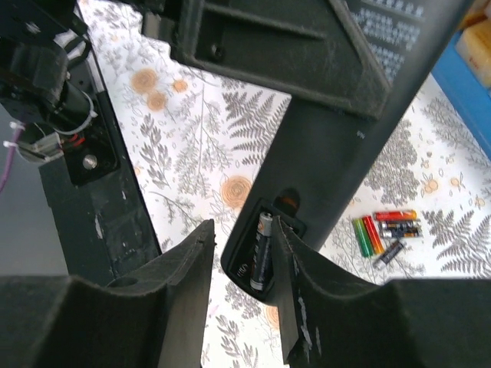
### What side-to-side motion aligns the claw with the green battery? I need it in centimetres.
That's 12.8 cm to the right.

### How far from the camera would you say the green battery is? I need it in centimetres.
Estimated at 33.3 cm.

